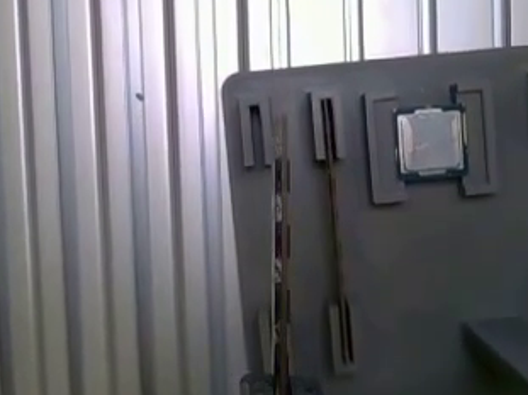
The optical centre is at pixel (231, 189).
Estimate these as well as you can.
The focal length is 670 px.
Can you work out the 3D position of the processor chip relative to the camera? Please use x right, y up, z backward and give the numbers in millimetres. (99, 29, -338)
